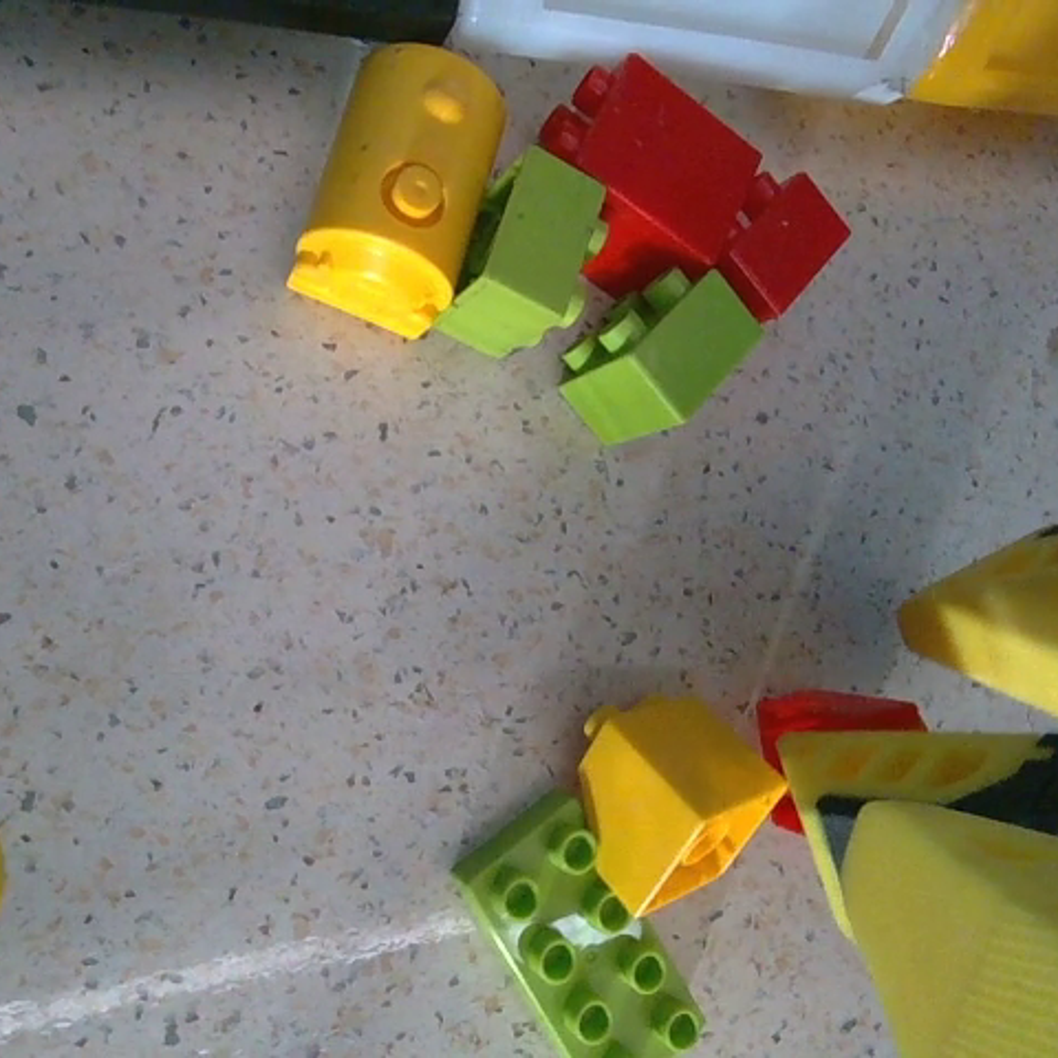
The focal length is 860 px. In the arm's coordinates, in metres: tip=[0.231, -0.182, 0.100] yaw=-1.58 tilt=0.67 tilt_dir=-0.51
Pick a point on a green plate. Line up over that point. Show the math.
Green plate: at (574, 962)
Where the gripper would land: (266, 735)
Error right in the image ≈ 0.063 m
Error up in the image ≈ -0.048 m
Image right, in the arm's axes = (cos(yaw), sin(yaw)) = (cos(-1.58), sin(-1.58)) = (-0.009, -1.000)
Image up, in the arm's axes = (-sin(yaw), cos(yaw)) = (1.000, -0.009)
Move = error right × image right + error up × image up = 0.063 × (-0.009, -1.000) + (-0.048) × (1.000, -0.009) = (-0.049, -0.063) m
New position = tip + move = (0.231, -0.182) + (-0.049, -0.063) = (0.182, -0.245) m
Length of the move = √((-0.049)² + (-0.063)²) = 0.080 m
Lined up before the move (within 0.02 m)? 0.080 ≥ 0.02, so no
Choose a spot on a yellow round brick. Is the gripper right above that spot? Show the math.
Yellow round brick: at (397, 188)
Where the gripper would land: (266, 735)
Error right in the image ≈ 0.017 m
Error up in the image ≈ 0.105 m
Image right, in the arm's axes = (cos(yaw), sin(yaw)) = (cos(-1.58), sin(-1.58)) = (-0.009, -1.000)
Image up, in the arm's axes = (-sin(yaw), cos(yaw)) = (1.000, -0.009)
Move = error right × image right + error up × image up = 0.017 × (-0.009, -1.000) + 0.105 × (1.000, -0.009) = (0.105, -0.018) m
New position = tip + move = (0.231, -0.182) + (0.105, -0.018) = (0.336, -0.200) m
Length of the move = √(0.105² + (-0.018)²) = 0.107 m
Lined up (within 0.02 m)? 0.107 ≥ 0.02, so no
